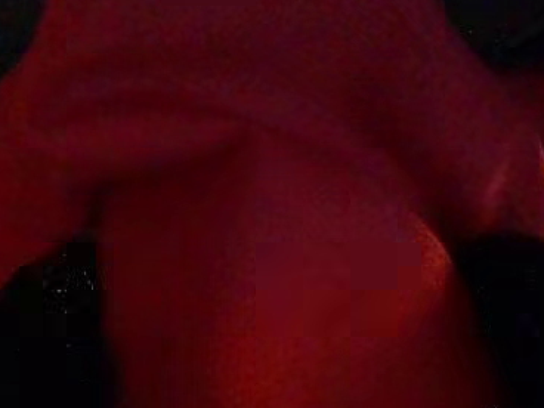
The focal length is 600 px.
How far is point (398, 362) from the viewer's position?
0.243 feet

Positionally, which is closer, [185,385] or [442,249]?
[185,385]

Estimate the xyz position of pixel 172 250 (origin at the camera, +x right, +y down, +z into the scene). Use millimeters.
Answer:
(-13, 6, 76)

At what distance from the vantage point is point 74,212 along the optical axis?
0.090 meters

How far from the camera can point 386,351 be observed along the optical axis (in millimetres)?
74

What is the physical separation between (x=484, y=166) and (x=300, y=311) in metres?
0.044

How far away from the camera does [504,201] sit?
3.89 inches

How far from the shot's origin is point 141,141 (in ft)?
0.258

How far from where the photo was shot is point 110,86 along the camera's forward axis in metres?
0.080

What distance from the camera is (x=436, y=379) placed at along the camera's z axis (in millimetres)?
77

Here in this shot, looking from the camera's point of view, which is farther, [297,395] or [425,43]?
[425,43]

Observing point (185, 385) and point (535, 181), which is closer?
point (185, 385)

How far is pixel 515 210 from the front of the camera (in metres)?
0.101

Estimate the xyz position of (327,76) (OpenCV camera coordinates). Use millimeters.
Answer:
(8, -18, 83)

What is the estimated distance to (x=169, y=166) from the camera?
0.079 metres

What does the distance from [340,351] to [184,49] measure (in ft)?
0.144

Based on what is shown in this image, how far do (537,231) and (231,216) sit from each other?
5.9 cm

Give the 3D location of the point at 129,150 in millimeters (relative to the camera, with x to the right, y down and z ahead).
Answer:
(-19, -7, 79)

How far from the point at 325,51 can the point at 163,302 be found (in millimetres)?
40

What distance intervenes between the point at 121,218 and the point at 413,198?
1.71 inches

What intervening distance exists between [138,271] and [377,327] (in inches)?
1.26
